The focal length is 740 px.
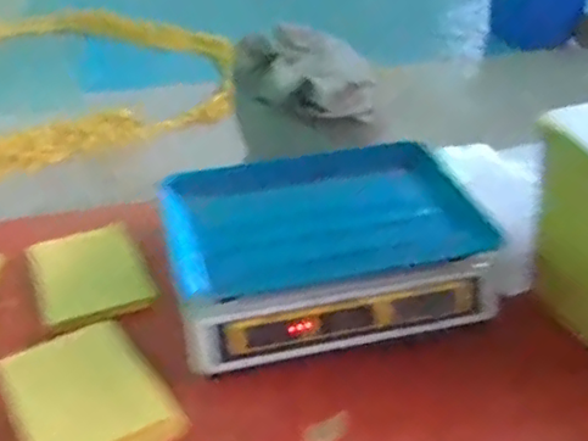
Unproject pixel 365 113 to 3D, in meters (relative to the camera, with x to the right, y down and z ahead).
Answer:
(0.189, -0.280, 1.959)

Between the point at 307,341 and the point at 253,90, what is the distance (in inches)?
49.74

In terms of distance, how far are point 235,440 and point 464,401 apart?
226 mm

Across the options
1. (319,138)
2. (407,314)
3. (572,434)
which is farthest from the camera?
(319,138)

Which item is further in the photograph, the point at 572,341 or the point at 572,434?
the point at 572,341

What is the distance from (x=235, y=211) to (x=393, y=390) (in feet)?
0.803

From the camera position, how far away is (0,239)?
0.965 meters

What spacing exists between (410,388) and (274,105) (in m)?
1.249

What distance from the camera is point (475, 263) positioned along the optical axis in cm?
76.3

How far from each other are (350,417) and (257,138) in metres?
1.364

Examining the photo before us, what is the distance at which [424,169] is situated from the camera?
0.832 m

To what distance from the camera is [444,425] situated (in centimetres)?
70.8

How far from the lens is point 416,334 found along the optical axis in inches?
29.48

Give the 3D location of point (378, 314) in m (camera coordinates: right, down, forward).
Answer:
(0.085, 0.095, 0.754)

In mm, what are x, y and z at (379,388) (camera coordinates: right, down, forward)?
(83, 162, 723)

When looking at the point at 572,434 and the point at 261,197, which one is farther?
the point at 261,197

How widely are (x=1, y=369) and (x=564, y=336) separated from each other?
1.827ft

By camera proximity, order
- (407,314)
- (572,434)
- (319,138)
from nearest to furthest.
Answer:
(572,434), (407,314), (319,138)

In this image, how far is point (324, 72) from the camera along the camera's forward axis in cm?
215.5

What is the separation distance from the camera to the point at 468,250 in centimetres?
76.2

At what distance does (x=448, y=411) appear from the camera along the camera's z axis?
2.357 ft

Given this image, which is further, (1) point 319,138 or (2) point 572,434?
(1) point 319,138

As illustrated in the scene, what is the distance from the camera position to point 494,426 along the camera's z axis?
0.704 m
